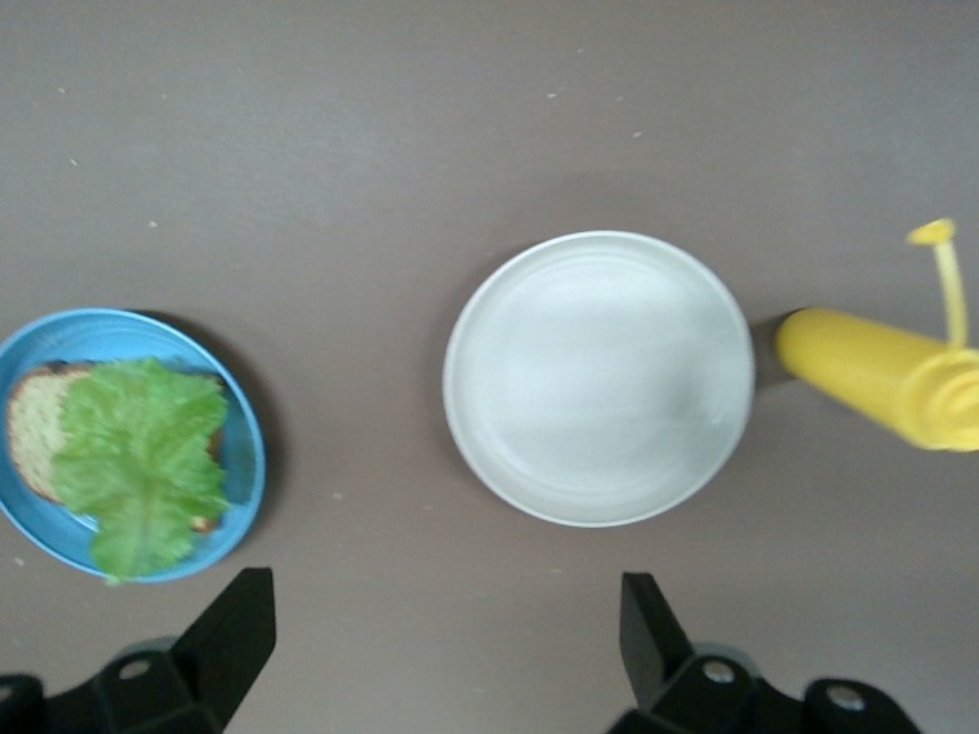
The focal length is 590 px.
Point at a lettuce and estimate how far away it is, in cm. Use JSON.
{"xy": [138, 470], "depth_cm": 38.8}
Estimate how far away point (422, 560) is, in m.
0.45
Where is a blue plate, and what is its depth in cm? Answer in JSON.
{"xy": [83, 335], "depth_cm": 39.6}
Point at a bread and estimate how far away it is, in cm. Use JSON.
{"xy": [35, 436], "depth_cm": 40.2}
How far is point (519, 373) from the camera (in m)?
0.40
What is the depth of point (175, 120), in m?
0.38
